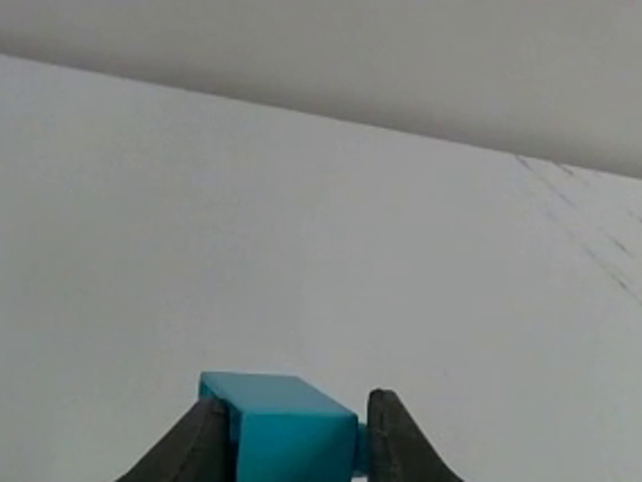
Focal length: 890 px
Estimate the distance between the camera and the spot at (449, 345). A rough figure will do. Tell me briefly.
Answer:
It's about 19 inches away.
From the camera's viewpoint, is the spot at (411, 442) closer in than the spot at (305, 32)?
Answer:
Yes
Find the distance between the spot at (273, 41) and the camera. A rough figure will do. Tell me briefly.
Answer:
Its depth is about 22 inches.
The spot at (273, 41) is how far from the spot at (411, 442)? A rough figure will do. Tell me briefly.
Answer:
19 inches
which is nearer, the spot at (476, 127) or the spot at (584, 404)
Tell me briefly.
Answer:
That's the spot at (584, 404).
